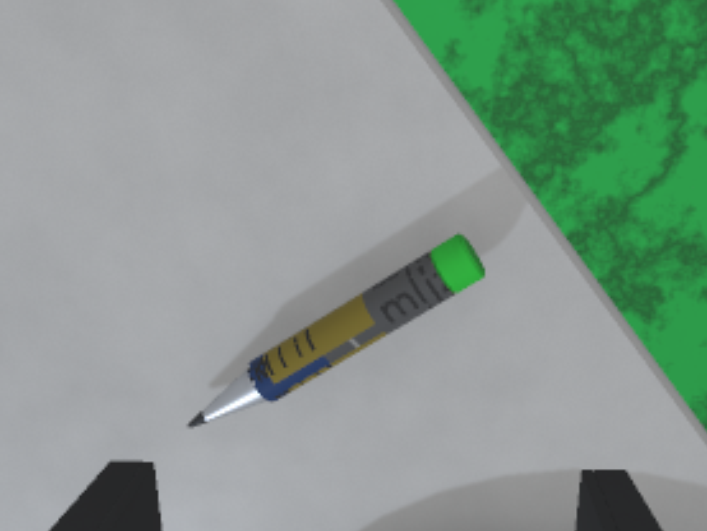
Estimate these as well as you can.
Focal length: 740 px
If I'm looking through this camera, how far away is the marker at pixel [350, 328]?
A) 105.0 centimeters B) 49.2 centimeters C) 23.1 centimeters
C)

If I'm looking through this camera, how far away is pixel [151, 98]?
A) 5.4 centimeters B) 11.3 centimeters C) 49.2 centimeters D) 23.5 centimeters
D)

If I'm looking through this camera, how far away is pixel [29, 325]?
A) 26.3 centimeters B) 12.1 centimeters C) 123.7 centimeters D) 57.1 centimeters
A)

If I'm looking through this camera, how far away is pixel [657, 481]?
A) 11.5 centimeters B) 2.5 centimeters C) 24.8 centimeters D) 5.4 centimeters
C)

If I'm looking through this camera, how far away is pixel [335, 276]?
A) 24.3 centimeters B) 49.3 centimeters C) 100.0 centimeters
A)

